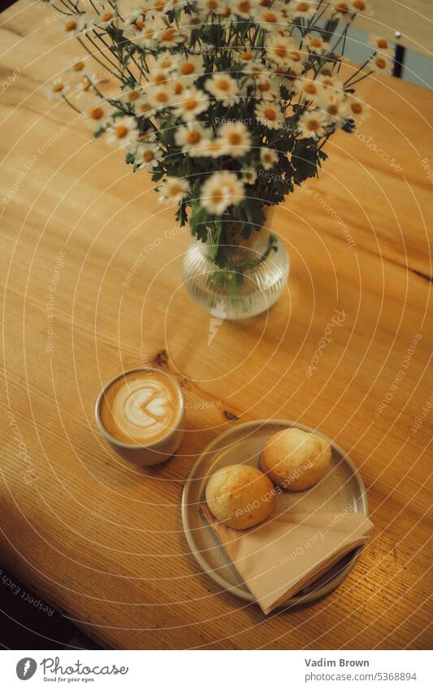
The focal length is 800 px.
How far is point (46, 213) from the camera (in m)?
1.005
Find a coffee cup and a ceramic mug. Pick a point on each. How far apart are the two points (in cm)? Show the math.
Coffee cup: pixel (142, 414), depth ≈ 77.2 cm
Ceramic mug: pixel (157, 446), depth ≈ 76.3 cm
Gap in the image plane ≈ 3.3 cm
Depth gap = 77.2 − 76.3 = 0.9 cm
Straight-line distance = √(gap in the image plane² + depth gap²) = √(3.3² + 0.9²) = 3.4 cm
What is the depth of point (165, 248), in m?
0.967
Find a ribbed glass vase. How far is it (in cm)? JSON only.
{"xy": [237, 271], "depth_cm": 86.4}
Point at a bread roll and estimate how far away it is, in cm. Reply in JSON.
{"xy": [296, 458], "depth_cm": 75.5}
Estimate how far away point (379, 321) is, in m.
0.903
